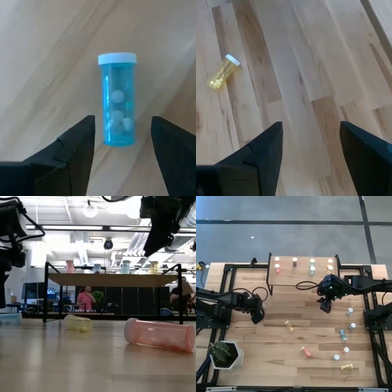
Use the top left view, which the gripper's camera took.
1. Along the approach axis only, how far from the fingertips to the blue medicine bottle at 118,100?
2.3 centimetres
